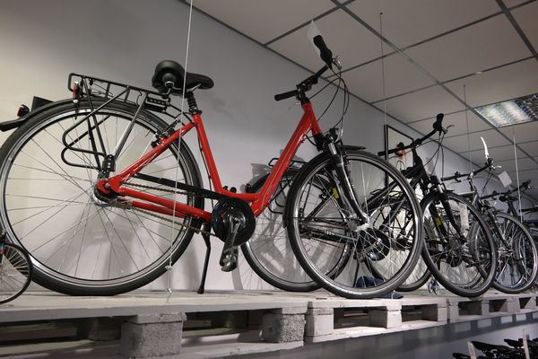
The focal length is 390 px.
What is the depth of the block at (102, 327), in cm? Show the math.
Endpoints: (78, 329), (120, 329)
Real size ≈ 14.7 cm
Size in the image = 120 − 78 = 42 px
Depth = focal length × real size ÷ size in the image = 390 × 14.7 ÷ 42 = 136.5 cm
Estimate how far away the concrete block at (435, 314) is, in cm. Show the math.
Endpoints: (421, 311), (447, 314)
Real size ≈ 14.9 cm
Size in the image = √((447 − 421)² + (314 − 311)²) = 26 px
Depth = focal length × real size ÷ size in the image = 390 × 14.9 ÷ 26 = 223.5 cm
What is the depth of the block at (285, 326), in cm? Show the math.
Endpoints: (260, 327), (304, 328)
Real size ≈ 16.3 cm
Size in the image = √((304 − 260)² + (328 − 327)²) = 44 px
Depth = focal length × real size ÷ size in the image = 390 × 16.3 ÷ 44 = 144.5 cm
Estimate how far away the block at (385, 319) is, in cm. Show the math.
Endpoints: (369, 318), (401, 319)
Real size ≈ 16.0 cm
Size in the image = √((401 − 369)² + (319 − 318)²) = 32 px
Depth = focal length × real size ÷ size in the image = 390 × 16.0 ÷ 32 = 195.0 cm
